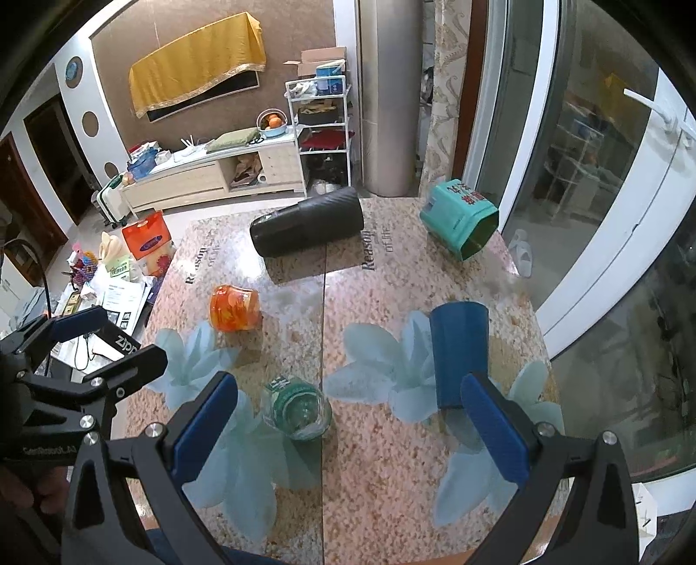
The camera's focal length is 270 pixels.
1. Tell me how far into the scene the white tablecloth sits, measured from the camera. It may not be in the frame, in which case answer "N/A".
N/A
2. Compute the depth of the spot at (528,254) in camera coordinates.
Estimated at 1.382 meters.
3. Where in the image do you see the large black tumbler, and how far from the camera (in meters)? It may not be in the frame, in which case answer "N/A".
(307,226), 0.392 meters
